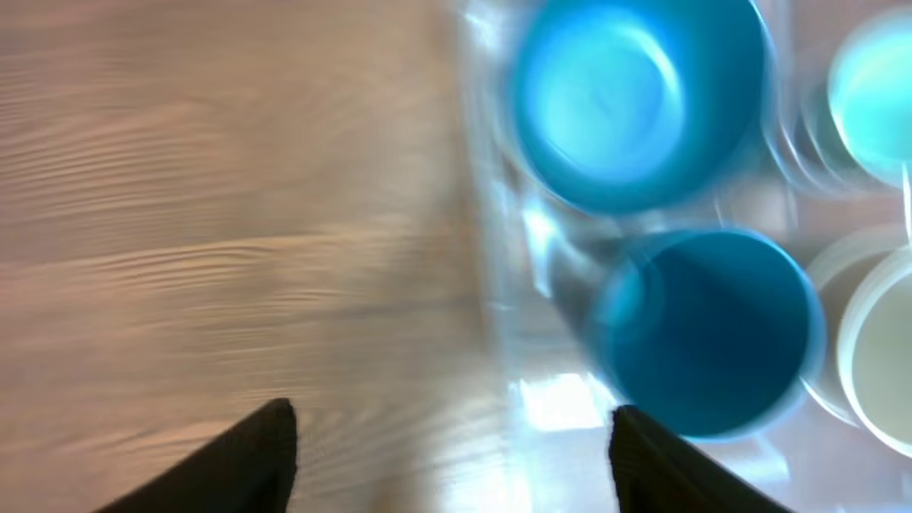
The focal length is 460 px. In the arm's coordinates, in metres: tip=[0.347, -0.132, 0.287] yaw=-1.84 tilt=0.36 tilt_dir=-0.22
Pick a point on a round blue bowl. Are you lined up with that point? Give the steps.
Round blue bowl: at (704, 335)
Spot straight below the gripper: (464, 264)
Offset right in the image ≈ 0.130 m
Offset up in the image ≈ -0.020 m
Image right, in the arm's axes = (cos(yaw), sin(yaw)) = (cos(-1.84), sin(-1.84)) = (-0.266, -0.964)
Image up, in the arm's axes = (-sin(yaw), cos(yaw)) = (0.964, -0.266)
Move = offset right × image right + offset up × image up = 0.130 × (-0.266, -0.964) + (-0.020) × (0.964, -0.266) = (-0.054, -0.120) m
Target = tip + move = (0.347, -0.132) + (-0.054, -0.120) = (0.293, -0.252) m
Length of the move = √((-0.054)² + (-0.120)²) = 0.132 m
Lined up (within 0.02 m)? 0.132 ≥ 0.02, so no
